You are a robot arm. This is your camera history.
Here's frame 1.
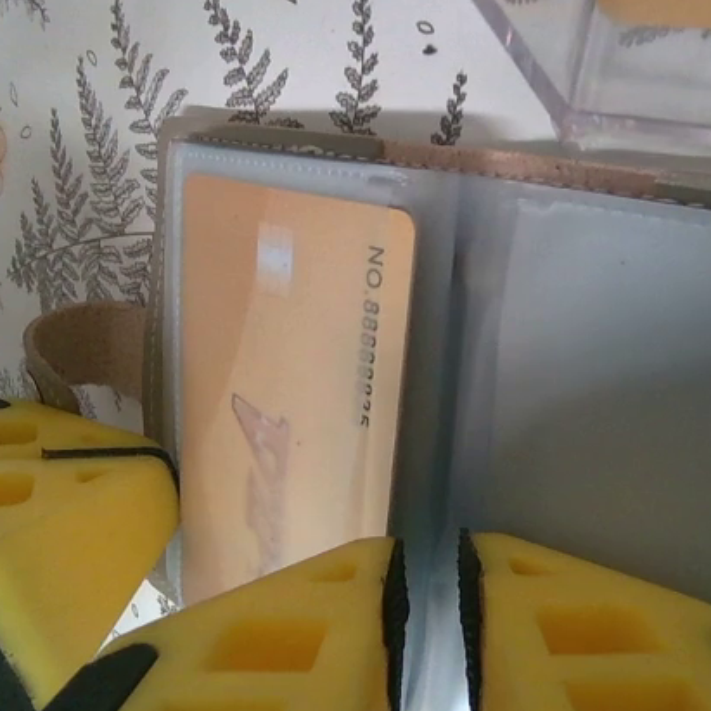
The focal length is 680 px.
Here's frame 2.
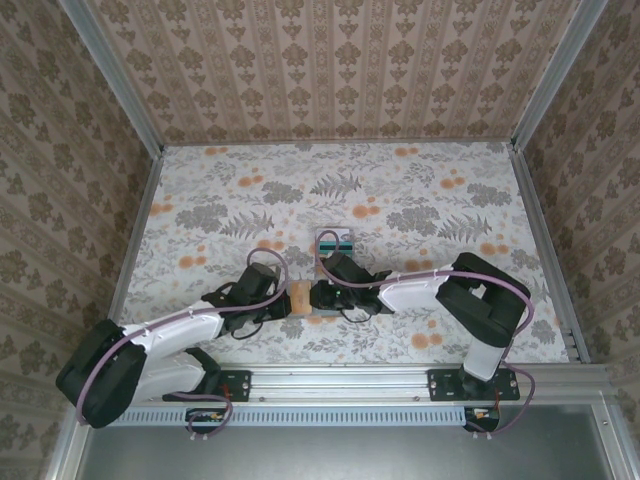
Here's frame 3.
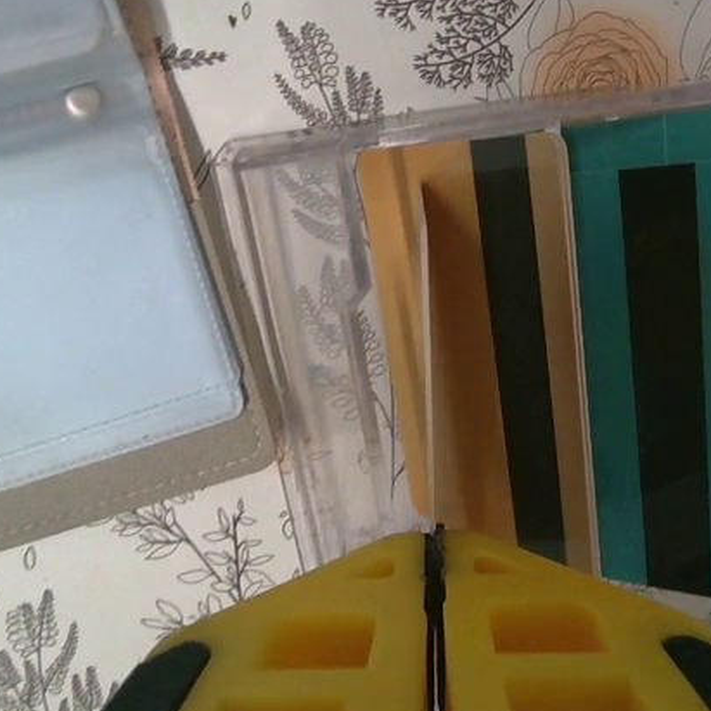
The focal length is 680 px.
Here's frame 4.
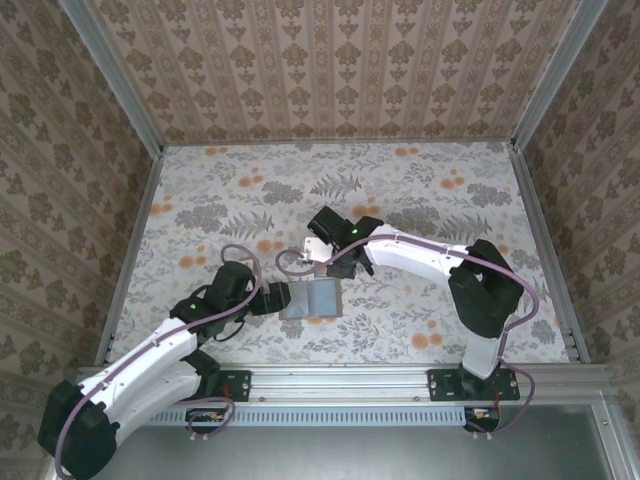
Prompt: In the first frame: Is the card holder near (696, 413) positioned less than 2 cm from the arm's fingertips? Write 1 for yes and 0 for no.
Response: 0

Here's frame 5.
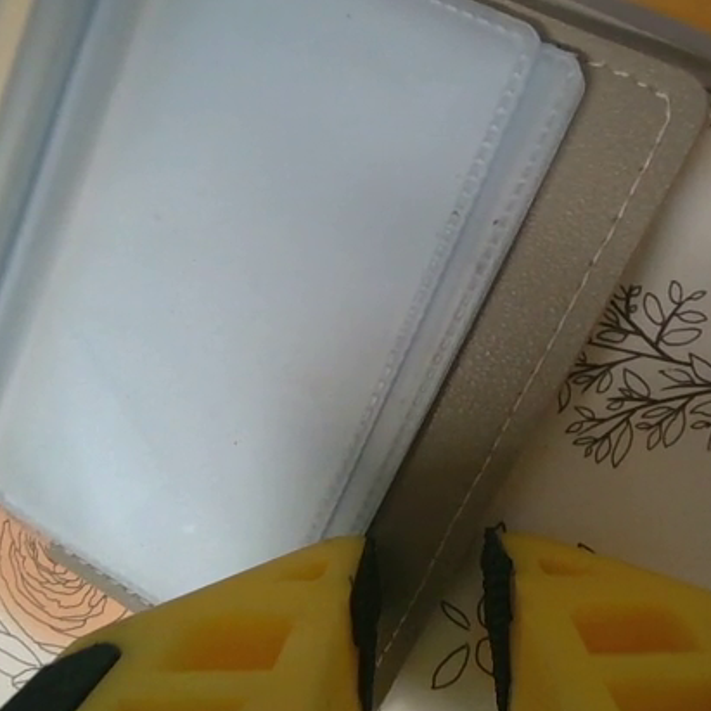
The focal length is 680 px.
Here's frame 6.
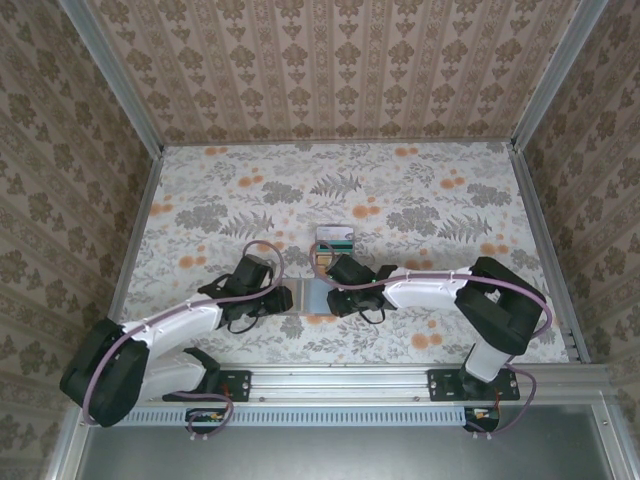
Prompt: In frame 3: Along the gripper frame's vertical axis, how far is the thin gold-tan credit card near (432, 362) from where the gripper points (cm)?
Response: 1.2 cm up

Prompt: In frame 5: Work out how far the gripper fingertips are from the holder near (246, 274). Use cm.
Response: 4.7 cm

